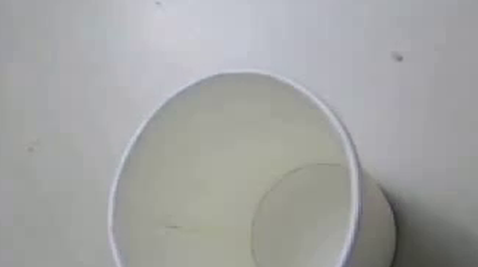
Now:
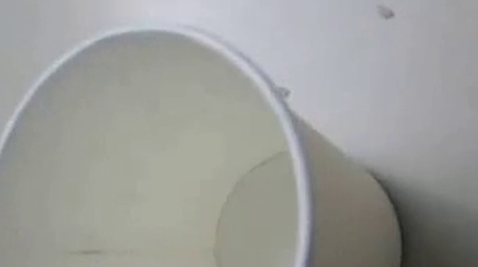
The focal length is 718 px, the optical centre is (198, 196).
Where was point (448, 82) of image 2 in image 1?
[443, 122]
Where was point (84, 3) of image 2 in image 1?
[155, 22]
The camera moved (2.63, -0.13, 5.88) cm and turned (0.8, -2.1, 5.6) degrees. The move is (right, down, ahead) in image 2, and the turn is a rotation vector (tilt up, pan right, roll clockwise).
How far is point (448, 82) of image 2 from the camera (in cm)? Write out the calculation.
Match in image 1: (443, 122)
Lens distortion: small
Corrected for the turn = (443, 122) rotated by (-0.8, 2.1, -5.6) degrees = (464, 106)
Disparity in y = 106 - 82 = 24 px
Pixels from centre = 106 - 196 = -90 px
Depth = (focal length * move down - pixels from centre * move ahead) / disparity = (718 * (-0.13) - (-90) * 5.88) / 24 = (-93.34 - (-529.2)) / 24 = 435.86 / 24 = 18.2 cm
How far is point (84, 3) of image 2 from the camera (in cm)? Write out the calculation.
Match in image 1: (155, 22)
Lens distortion: small
Corrected for the turn = (155, 22) rotated by (-0.8, 2.1, -5.6) degrees = (165, 37)
Disparity in x = 165 - 84 = 81 px
Pixels from centre = 165 - 198 = -33 px
Depth = (focal length * move right - pixels from centre * move ahead) / disparity = (718 * 2.63 - (-33) * 5.88) / 81 = (1888.34 - (-194.04)) / 81 = 2082.38 / 81 = 25.7 cm
